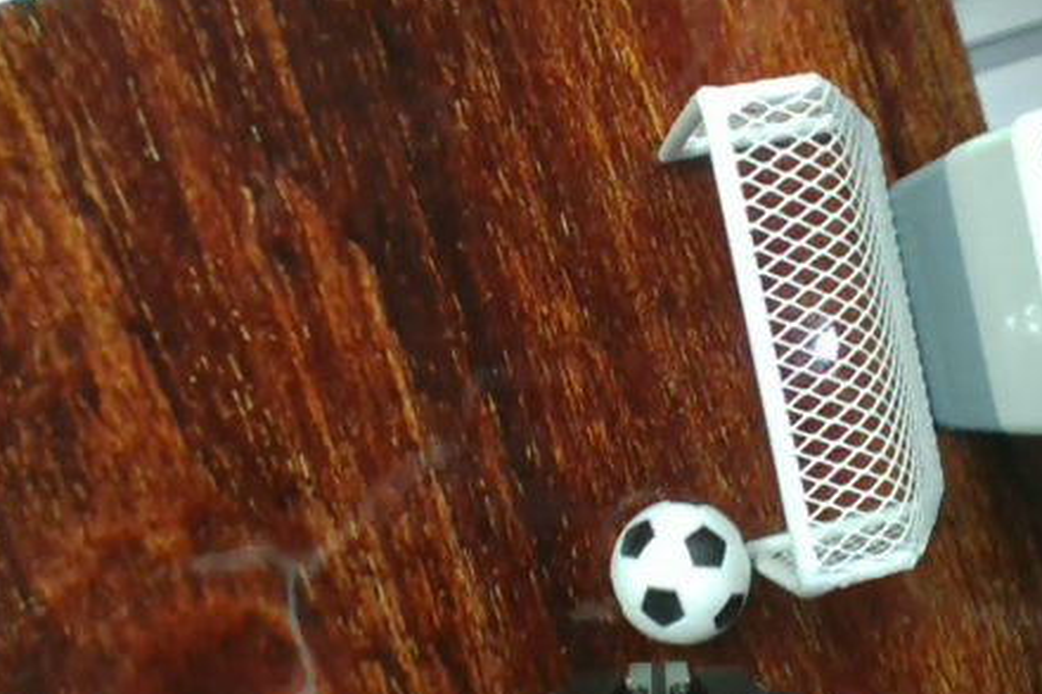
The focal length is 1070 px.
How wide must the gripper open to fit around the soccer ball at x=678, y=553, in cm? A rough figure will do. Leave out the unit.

3

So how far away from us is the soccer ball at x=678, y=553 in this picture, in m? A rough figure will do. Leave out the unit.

0.26

